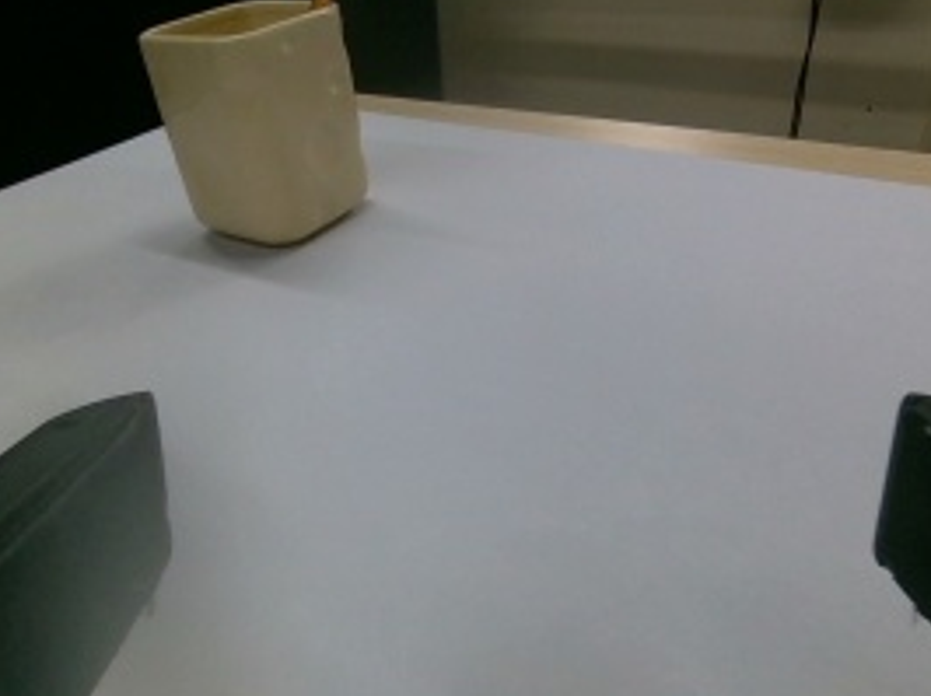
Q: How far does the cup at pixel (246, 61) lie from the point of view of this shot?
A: I'd estimate 13.8 in.
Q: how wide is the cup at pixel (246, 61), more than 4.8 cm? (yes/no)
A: Yes
